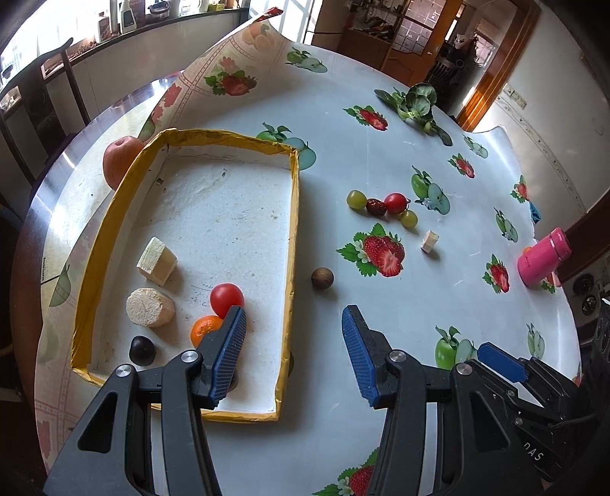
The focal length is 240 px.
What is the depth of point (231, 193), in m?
0.27
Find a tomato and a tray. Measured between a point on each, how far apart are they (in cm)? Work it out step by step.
Tomato: pixel (225, 295), depth ≈ 18.8 cm
Tray: pixel (217, 195), depth ≈ 26.3 cm
Offset in the image plane ≈ 10.8 cm
Depth offset = 26.3 − 18.8 = 7.5 cm
Total distance = √(offset in the image plane² + depth offset²) = √(10.8² + 7.5²) = 13.1 cm
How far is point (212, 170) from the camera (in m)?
0.28
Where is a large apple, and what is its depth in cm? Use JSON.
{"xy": [121, 152], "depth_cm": 20.5}
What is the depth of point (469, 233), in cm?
32.4
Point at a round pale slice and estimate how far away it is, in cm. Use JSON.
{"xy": [149, 307], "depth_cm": 16.6}
